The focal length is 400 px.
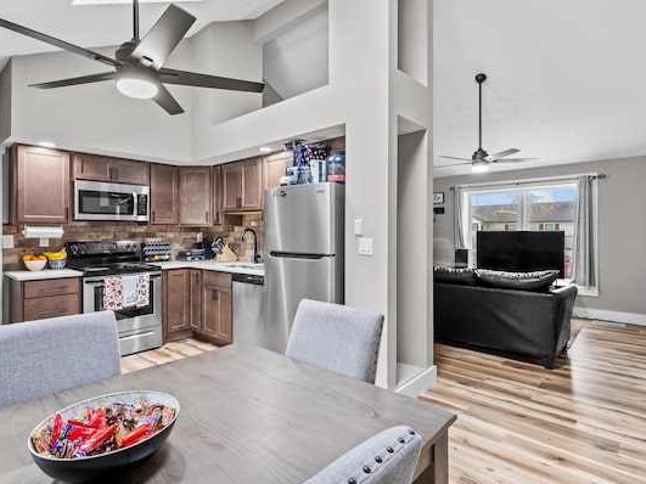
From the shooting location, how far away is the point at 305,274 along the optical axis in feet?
10.1

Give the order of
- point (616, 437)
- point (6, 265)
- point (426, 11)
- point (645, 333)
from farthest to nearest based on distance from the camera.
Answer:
point (645, 333), point (6, 265), point (426, 11), point (616, 437)

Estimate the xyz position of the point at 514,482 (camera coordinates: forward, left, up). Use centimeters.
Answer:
(200, -95, -120)

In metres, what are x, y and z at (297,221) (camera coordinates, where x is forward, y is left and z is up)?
(3.12, 0.20, 0.16)

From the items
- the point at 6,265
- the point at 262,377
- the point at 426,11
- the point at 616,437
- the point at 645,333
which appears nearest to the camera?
the point at 262,377

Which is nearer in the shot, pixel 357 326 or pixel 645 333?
pixel 357 326

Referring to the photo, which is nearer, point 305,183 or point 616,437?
point 616,437

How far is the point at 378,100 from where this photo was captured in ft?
8.85

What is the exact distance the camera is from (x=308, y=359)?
1712 millimetres

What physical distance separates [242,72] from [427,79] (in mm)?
2107

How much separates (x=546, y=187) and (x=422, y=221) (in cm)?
422

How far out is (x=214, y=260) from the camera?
4939mm

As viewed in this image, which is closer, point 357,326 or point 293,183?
point 357,326

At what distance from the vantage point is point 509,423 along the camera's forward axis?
259 centimetres

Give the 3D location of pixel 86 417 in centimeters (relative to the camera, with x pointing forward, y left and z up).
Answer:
(98, 59, -44)

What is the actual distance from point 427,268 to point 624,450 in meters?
1.56

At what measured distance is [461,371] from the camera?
11.5 ft

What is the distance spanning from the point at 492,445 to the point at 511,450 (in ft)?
0.33

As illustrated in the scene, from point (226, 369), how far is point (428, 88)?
2.70m

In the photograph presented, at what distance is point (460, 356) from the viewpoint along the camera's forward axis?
12.8ft

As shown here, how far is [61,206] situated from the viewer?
380 cm

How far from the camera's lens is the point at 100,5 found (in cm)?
271

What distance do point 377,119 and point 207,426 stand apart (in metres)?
2.21
